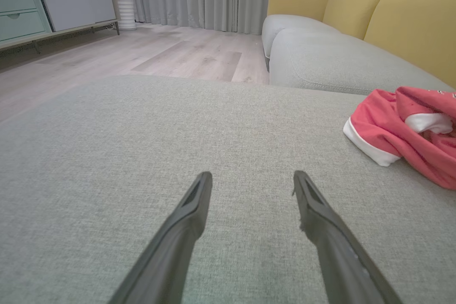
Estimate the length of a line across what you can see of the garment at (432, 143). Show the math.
Real size: about 8.3 cm
Opposite edges: (432, 90), (432, 181)
Size in pixels = 181 - 90 = 91 px
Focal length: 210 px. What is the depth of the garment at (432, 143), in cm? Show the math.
Depth = focal length * real size / size in pixels = 210 * 8.3 / 91 = 19.2 cm
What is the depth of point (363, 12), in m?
1.381
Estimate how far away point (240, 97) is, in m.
0.307
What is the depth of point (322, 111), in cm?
28.5
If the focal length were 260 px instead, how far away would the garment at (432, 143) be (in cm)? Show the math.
Depth = focal length * real size / size in pixels = 260 * 8.3 / 91 = 23.7 cm
